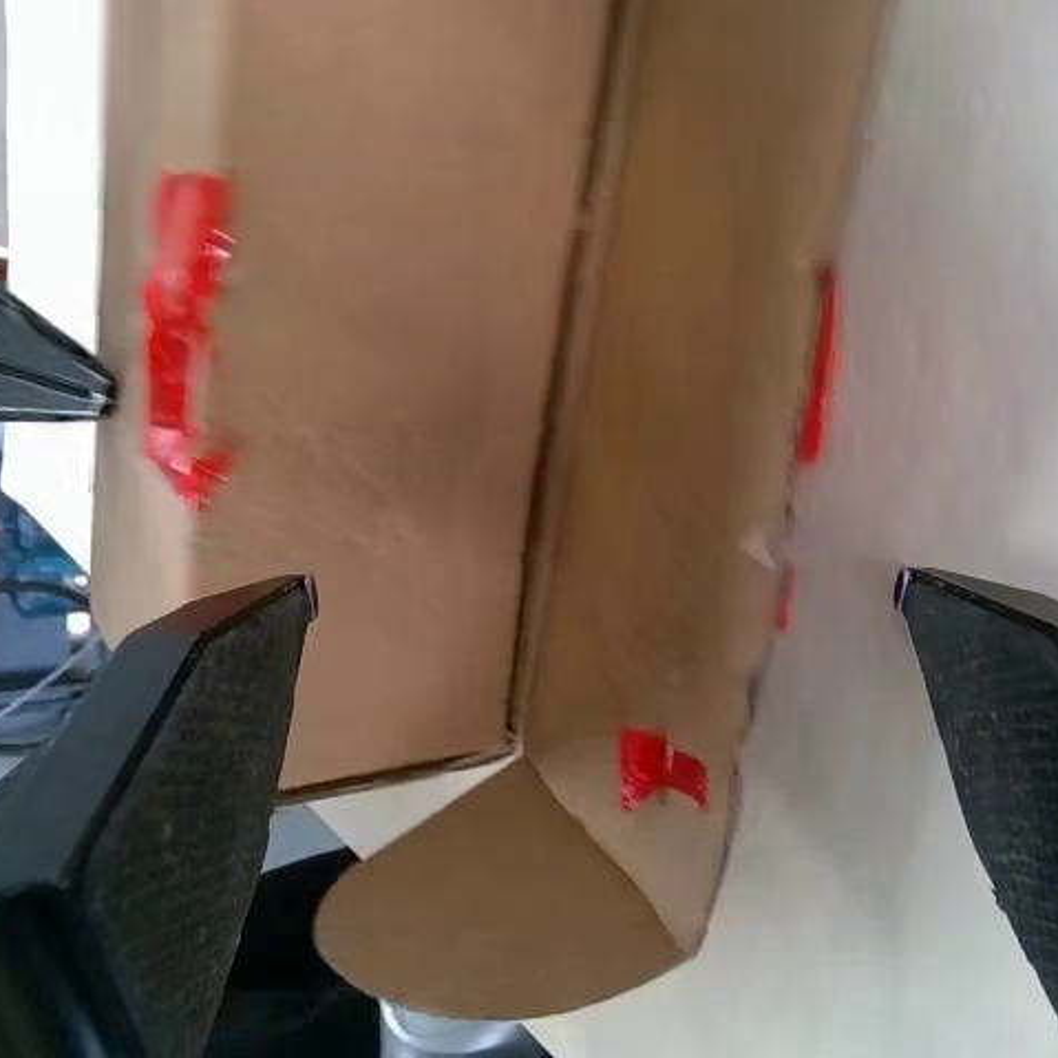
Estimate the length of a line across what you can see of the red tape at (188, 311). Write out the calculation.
Actual size ≈ 4.0 cm
Edge pixels: (188, 173), (188, 502)
Apparent size = 502 − 173 = 329 px
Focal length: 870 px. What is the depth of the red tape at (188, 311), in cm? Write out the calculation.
Distance from the camera = focal length × actual size / apparent size = 870 × 4.0 / 329 = 10.6 cm
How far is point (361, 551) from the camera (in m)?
0.127
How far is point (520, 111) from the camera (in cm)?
12.1
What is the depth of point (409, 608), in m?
0.136
